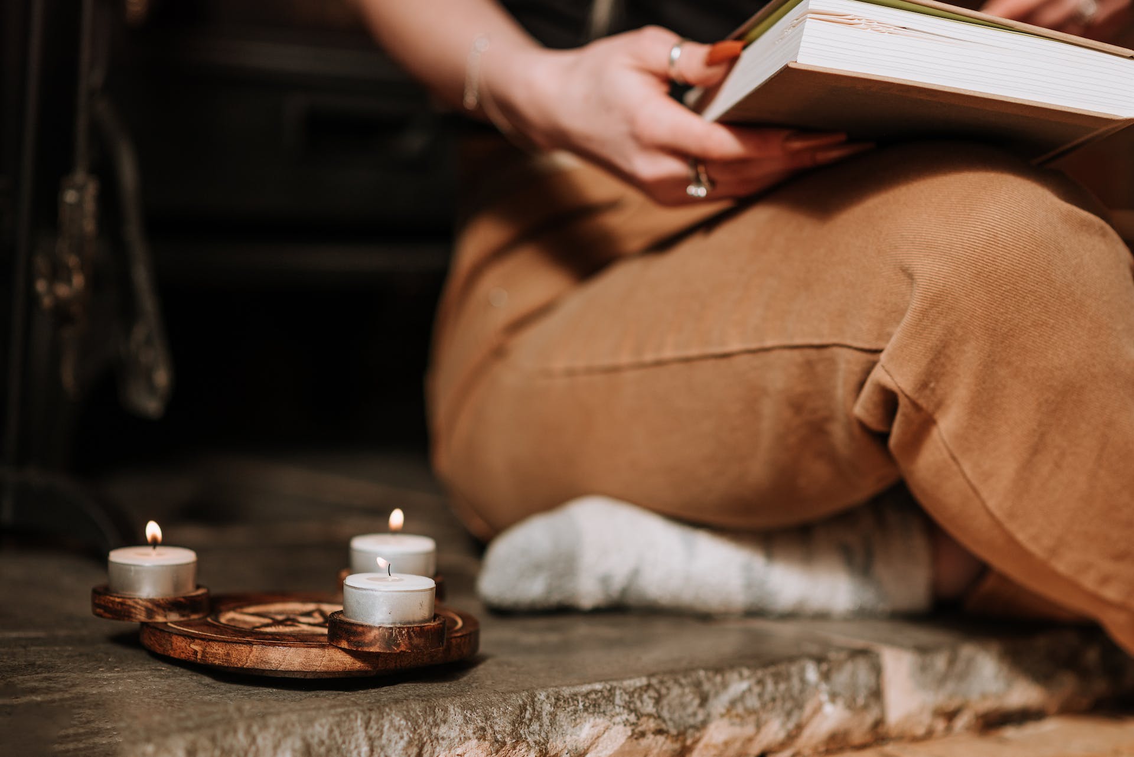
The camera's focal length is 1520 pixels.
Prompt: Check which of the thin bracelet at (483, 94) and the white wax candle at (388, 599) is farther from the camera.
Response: The thin bracelet

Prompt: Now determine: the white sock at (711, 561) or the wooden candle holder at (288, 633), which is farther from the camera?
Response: The white sock

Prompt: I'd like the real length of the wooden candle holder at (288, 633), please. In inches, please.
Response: 6.1 in

